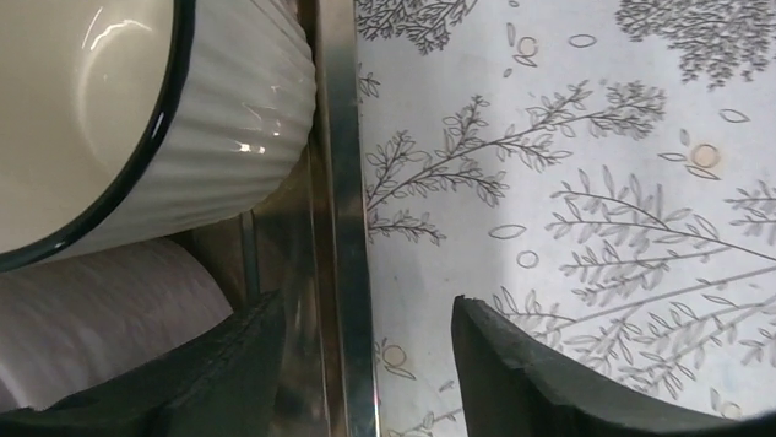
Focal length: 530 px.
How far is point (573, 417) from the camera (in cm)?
6.7
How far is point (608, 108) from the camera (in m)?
0.163
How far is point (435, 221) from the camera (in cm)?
17.4
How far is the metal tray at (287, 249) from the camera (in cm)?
18.9
